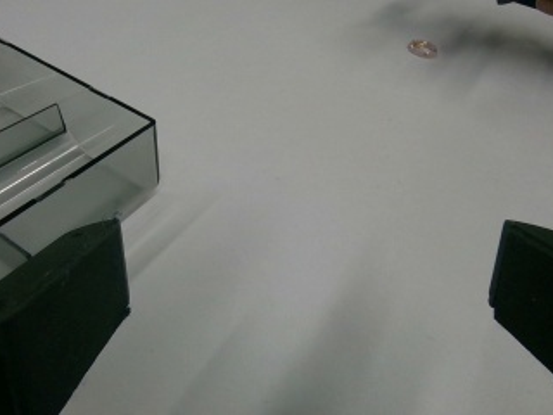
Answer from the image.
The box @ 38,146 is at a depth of 18.6 centimetres.
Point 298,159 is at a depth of 21.8 centimetres.
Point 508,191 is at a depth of 22.8 centimetres.
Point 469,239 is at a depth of 19.7 centimetres.
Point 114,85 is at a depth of 23.8 centimetres.
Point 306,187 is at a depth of 20.5 centimetres.
